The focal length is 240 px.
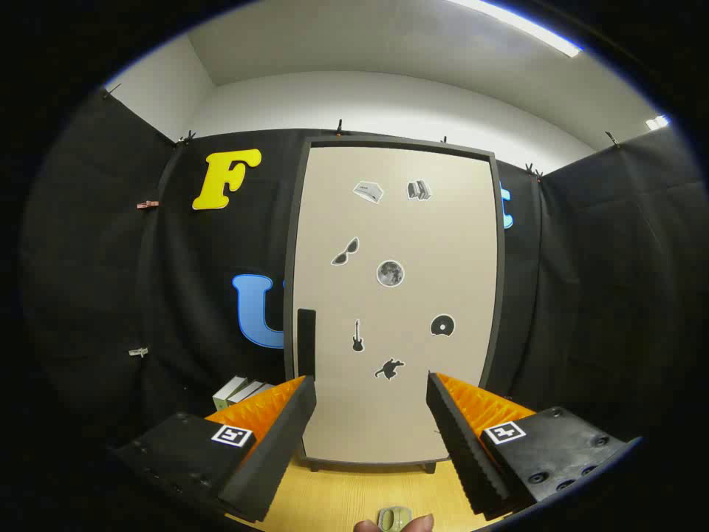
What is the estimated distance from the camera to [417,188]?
40.8 cm

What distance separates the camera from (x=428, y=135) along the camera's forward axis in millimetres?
1093

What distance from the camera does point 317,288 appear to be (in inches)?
15.99

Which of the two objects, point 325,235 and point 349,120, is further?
point 349,120

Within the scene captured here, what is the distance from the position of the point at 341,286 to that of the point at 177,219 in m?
0.925

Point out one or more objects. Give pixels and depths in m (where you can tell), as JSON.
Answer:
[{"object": "wooden table", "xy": [351, 495]}, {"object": "dark vertical handle", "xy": [306, 343], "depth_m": 0.395}]

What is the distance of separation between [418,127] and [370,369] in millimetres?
1330

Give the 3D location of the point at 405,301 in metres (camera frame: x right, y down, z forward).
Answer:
(0.085, 0.067, 0.395)

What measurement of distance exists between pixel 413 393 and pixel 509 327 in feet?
2.690

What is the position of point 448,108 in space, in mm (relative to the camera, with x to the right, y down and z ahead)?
(557, -1143, 1118)

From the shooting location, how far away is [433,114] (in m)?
1.107

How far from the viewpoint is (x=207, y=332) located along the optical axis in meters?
0.829

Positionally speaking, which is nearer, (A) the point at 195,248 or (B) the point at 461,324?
(B) the point at 461,324

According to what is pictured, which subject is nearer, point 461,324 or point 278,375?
point 461,324

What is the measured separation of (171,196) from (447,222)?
3.714 ft

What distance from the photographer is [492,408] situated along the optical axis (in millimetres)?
86

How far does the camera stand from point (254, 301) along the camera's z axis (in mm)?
857

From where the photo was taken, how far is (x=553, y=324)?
76.9 centimetres
